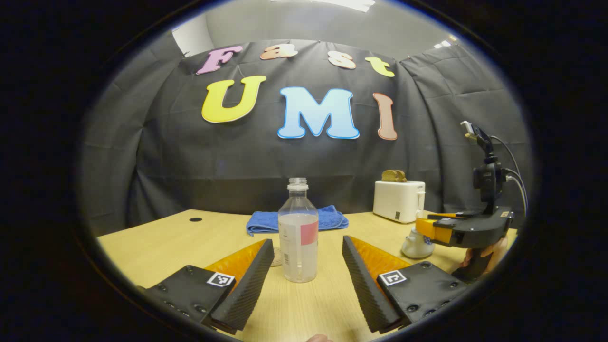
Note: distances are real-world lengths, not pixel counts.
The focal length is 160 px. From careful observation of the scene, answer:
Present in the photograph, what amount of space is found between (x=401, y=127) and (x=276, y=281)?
935 mm

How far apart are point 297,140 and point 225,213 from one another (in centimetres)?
50.6

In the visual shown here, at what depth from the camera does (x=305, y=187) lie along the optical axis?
0.221 metres

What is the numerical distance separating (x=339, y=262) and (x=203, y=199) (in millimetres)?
662

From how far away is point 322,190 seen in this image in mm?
650

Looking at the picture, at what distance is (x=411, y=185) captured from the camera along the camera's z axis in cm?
43.1

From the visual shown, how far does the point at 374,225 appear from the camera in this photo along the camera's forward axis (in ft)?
1.558

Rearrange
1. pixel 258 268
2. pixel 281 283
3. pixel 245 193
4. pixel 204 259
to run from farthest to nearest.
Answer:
pixel 245 193 → pixel 204 259 → pixel 281 283 → pixel 258 268

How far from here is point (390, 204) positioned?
51.1 centimetres

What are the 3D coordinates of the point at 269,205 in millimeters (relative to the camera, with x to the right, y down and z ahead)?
(-152, 161, 632)

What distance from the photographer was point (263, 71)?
64.4 centimetres

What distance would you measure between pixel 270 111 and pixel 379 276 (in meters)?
0.726

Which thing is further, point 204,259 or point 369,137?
point 369,137

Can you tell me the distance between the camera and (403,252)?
0.241 meters

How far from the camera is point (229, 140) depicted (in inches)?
24.12

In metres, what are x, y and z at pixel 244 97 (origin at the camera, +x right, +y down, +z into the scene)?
(-0.297, -0.426, 0.625)

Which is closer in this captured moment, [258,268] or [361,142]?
[258,268]

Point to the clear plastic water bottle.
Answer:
(298, 232)
